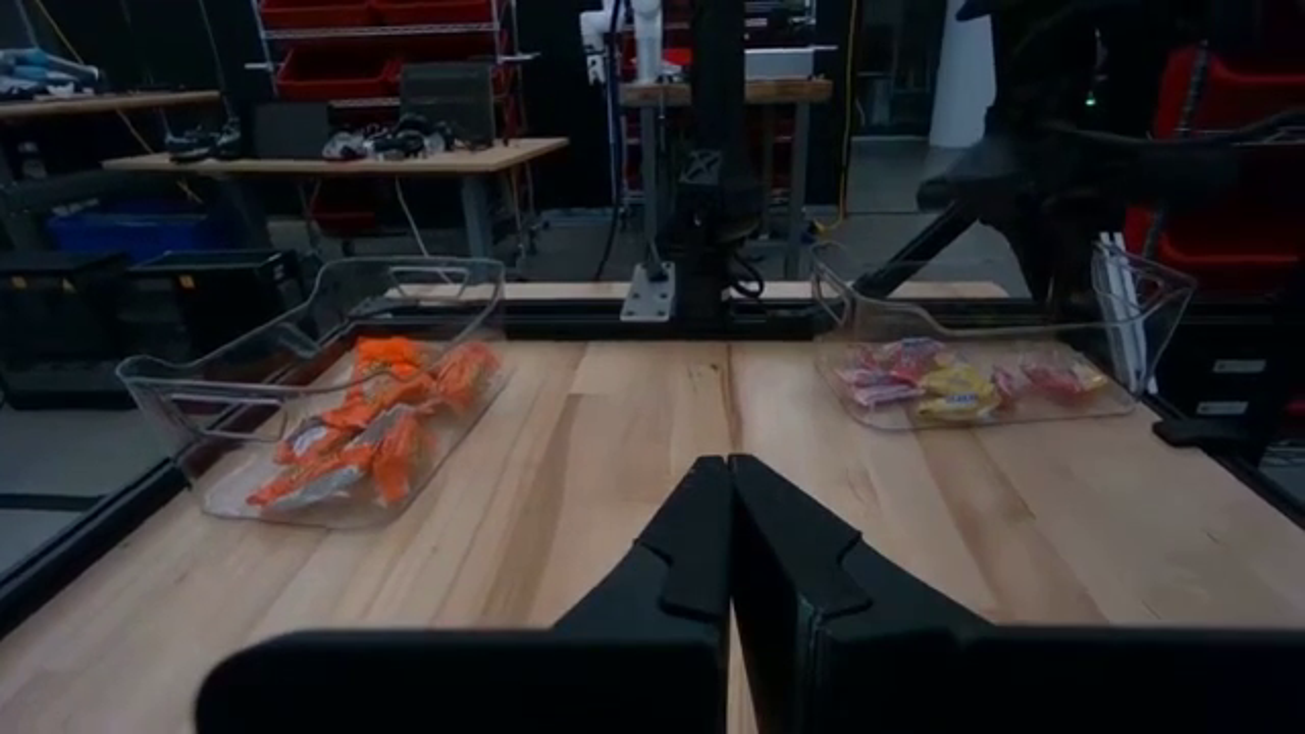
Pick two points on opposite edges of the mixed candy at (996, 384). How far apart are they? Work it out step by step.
Actual size ≈ 20.8 cm
Edge pixels: (834, 372), (1093, 392)
Size in pixels = sqrt((1093 - 834)^2 + (392 - 372)^2) = 260 px
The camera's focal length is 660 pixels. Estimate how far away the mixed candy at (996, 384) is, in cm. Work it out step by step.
Depth = focal length * actual size / size in pixels = 660 * 20.8 / 260 = 52.8 cm
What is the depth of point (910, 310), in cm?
55.3
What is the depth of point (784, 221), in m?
3.513
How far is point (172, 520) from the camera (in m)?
0.426
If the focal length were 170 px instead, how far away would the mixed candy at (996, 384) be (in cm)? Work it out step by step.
Depth = focal length * actual size / size in pixels = 170 * 20.8 / 260 = 13.6 cm
